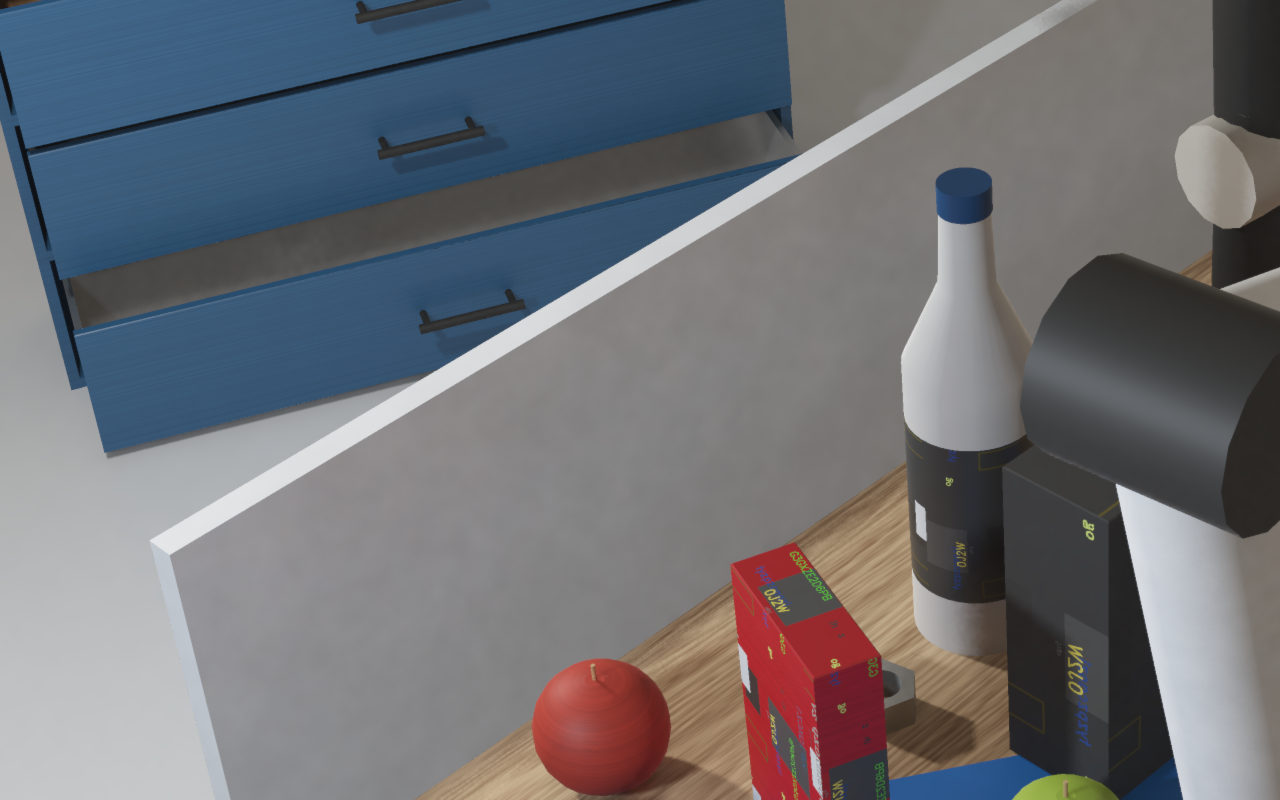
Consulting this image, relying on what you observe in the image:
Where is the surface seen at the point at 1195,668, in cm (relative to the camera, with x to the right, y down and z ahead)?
(20.9, 10.1, 107.0)

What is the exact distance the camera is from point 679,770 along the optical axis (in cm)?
160.1

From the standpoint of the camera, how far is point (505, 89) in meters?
3.050

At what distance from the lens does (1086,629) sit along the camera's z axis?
4.860 feet

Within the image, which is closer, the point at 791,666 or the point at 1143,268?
the point at 1143,268

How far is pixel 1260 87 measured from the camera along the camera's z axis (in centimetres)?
166.1

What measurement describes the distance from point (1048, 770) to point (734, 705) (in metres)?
0.188

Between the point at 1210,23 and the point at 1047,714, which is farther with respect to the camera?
the point at 1210,23

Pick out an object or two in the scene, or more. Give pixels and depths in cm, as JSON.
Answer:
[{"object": "bottle", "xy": [962, 426], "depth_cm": 155.8}]

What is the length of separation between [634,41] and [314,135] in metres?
0.359

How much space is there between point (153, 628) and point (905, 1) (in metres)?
1.432

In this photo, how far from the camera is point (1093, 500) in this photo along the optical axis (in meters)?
1.441

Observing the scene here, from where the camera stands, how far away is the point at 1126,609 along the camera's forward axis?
1.472m

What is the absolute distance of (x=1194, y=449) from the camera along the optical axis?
3.133 ft

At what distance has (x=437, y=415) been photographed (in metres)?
1.728

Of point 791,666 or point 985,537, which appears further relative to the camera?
point 985,537

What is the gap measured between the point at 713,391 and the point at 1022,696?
16.58 inches

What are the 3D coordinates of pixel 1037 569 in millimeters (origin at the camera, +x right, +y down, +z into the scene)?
(208, 89, 1489)
